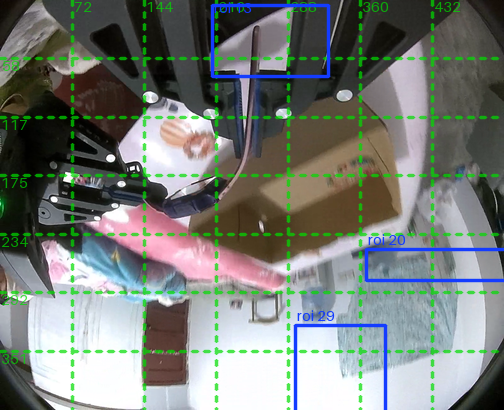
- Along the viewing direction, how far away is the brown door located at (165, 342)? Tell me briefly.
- I'd say 76 inches.
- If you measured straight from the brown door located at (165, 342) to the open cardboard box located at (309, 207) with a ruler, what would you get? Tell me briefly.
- roughly 113 inches
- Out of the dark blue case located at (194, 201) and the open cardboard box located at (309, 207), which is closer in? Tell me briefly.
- The dark blue case is in front.
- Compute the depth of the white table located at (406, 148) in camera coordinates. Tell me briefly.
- About 11 inches from the camera.
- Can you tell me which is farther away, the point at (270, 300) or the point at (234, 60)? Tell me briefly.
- Looks like the point at (270, 300).
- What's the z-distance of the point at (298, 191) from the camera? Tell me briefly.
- Roughly 15 inches from the viewpoint.
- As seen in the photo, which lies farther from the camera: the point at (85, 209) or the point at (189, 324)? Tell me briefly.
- The point at (189, 324).
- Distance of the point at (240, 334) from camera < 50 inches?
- No.
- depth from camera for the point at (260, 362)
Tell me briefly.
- Its depth is about 64 inches.
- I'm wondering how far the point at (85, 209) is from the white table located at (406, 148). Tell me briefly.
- Best guess: 20 inches.
